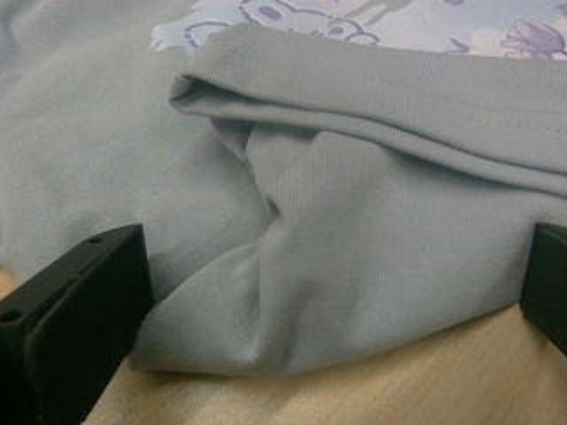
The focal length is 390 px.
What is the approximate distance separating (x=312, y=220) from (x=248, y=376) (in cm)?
3.4

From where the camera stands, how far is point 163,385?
8.1 cm

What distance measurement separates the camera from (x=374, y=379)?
0.079 m

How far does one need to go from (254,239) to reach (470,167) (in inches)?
2.10

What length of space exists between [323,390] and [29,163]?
9.8cm

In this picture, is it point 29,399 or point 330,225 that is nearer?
point 29,399

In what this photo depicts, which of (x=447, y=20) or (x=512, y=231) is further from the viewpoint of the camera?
(x=447, y=20)

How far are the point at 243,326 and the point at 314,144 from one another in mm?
43

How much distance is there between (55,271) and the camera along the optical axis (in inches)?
2.60

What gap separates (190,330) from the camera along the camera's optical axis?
0.252 feet

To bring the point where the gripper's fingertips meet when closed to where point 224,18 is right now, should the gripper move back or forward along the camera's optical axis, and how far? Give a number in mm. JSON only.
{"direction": "forward", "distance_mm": 60}

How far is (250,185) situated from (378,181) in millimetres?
33

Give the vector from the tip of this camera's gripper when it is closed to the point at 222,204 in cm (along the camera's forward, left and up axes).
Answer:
(-1.4, 2.9, 1.0)

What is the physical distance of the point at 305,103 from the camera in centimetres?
9.3

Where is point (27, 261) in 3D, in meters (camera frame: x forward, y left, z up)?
(0.093, 0.060, -0.012)

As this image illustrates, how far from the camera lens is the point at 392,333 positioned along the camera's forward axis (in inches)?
3.08

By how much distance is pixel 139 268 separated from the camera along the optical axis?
79 mm

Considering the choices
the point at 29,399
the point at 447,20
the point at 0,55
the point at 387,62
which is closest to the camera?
the point at 29,399

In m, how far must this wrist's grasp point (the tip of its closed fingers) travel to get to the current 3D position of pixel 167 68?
0.087

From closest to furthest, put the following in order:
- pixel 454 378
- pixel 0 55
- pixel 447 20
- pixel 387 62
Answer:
pixel 454 378 < pixel 387 62 < pixel 0 55 < pixel 447 20

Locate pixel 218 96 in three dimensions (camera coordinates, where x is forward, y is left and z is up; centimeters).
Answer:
(10.1, 1.7, 3.0)

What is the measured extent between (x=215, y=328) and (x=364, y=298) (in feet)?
0.101

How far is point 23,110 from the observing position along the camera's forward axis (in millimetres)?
124

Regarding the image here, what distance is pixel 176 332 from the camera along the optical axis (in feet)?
0.253

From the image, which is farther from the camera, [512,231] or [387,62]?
[387,62]

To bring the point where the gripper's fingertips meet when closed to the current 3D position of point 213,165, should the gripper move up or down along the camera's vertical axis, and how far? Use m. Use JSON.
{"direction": "up", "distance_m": 0.020}

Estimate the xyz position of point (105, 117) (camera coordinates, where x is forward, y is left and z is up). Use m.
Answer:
(0.122, 0.056, 0.030)
